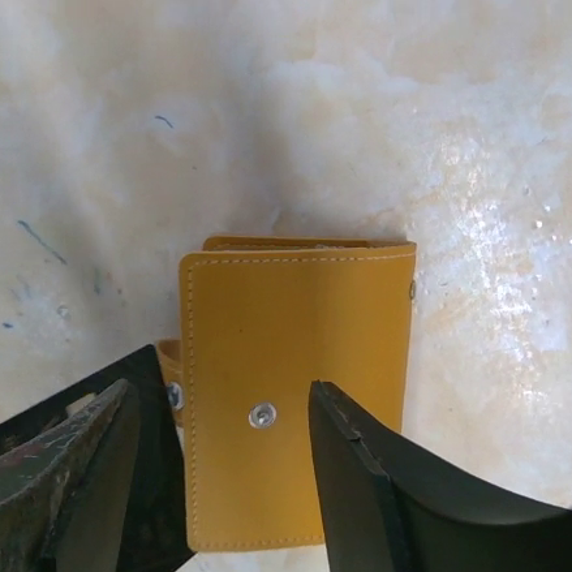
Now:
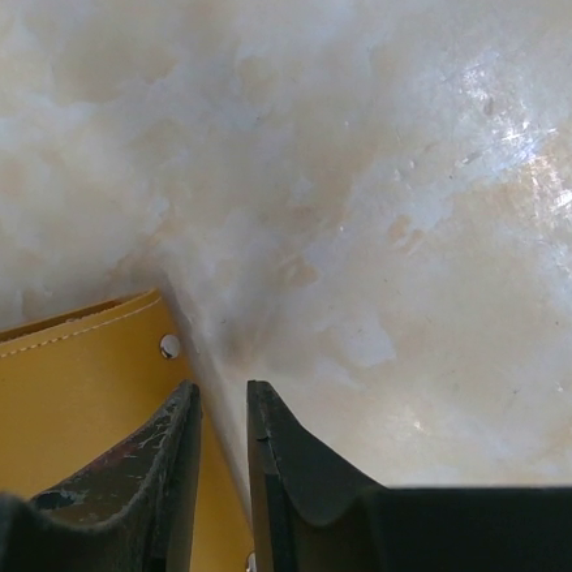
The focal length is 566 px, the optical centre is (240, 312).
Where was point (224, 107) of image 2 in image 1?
[520, 123]
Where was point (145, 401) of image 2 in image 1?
[377, 327]
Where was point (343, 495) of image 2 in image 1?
on the gripper
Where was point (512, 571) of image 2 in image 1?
on the gripper
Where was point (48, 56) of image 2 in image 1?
[397, 34]
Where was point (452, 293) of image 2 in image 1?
out of view
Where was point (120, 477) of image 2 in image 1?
on the gripper
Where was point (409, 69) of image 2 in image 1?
out of view
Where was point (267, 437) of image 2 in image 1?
on the gripper
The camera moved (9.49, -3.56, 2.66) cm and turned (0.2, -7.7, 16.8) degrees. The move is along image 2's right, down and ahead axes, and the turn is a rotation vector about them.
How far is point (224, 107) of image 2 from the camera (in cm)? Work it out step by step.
In image 1: (520, 123)
Lens distortion: small
Corrected for the turn = (520, 123) rotated by (-0.2, 7.7, -16.8) degrees = (547, 22)
Disparity in x = 547 - 224 = 323 px
Pixels from centre = 547 - 240 = 307 px
Depth = (focal length * move right - pixels from centre * move ahead) / disparity = (566 * 9.49 - 307 * 2.66) / 323 = (5371.34 - 816.62) / 323 = 4554.72 / 323 = 14.1 cm
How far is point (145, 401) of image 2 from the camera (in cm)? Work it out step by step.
In image 1: (377, 327)
Lens distortion: small
Corrected for the turn = (377, 327) rotated by (-0.2, 7.7, -16.8) degrees = (458, 276)
Disparity in x = 458 - 145 = 313 px
Pixels from centre = 458 - 240 = 218 px
Depth = (focal length * move right - pixels from centre * move ahead) / disparity = (566 * 9.49 - 218 * 2.66) / 313 = (5371.34 - 579.88) / 313 = 4791.46 / 313 = 15.3 cm
